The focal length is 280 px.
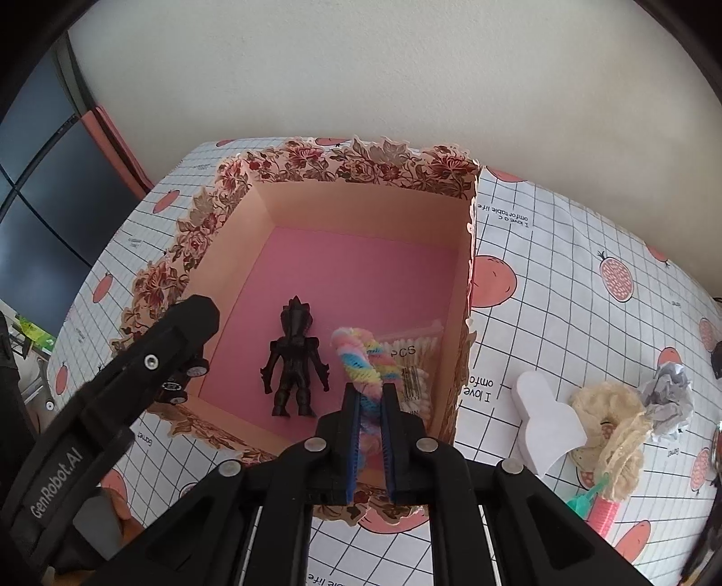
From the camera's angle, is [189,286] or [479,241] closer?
[189,286]

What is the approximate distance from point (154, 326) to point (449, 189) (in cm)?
22.4

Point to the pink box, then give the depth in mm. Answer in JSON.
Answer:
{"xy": [356, 252], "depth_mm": 287}

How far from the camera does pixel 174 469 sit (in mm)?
207

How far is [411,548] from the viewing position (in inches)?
6.43

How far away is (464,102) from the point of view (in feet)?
1.00

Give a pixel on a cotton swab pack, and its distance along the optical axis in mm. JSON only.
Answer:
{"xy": [413, 360], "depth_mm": 203}

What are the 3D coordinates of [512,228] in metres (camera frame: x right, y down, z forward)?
(0.174, -0.105, 0.281)

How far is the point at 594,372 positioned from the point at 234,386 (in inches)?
13.91

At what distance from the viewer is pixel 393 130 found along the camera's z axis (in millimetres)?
407

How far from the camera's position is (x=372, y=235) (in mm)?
291

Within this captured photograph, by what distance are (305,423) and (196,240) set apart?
0.19 metres

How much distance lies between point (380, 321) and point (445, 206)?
12.0 cm

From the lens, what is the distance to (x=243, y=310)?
274 mm

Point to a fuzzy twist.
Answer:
(361,356)

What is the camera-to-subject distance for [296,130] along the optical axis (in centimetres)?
48.2

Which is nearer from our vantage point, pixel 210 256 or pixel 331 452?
pixel 331 452

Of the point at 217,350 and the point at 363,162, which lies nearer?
the point at 363,162

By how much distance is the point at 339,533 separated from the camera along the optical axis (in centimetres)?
17.5

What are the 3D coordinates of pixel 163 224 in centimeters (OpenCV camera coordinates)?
(-36.7, -17.0, 38.5)
